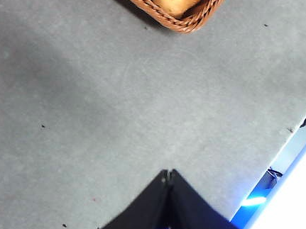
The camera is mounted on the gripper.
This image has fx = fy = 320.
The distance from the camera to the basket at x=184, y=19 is 41 cm.
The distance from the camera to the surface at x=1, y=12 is 44 cm.
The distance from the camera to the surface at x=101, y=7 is 45 cm.
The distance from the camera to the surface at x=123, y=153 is 41 cm.
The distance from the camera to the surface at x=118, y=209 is 39 cm.
